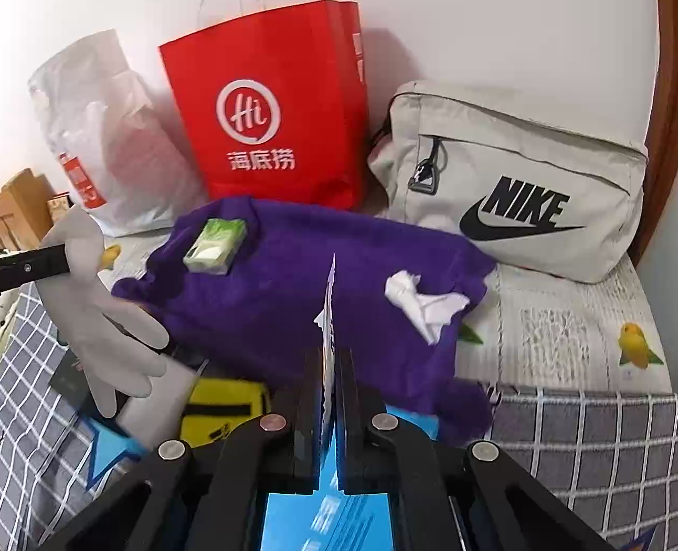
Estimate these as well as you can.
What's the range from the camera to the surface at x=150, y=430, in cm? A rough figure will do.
21 cm

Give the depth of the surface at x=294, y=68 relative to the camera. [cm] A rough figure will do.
29 cm

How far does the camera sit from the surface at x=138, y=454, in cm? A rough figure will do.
22 cm

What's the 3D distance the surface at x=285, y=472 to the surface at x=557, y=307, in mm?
333 mm

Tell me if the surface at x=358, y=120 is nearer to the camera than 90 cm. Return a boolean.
True

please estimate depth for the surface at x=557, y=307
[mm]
289 mm

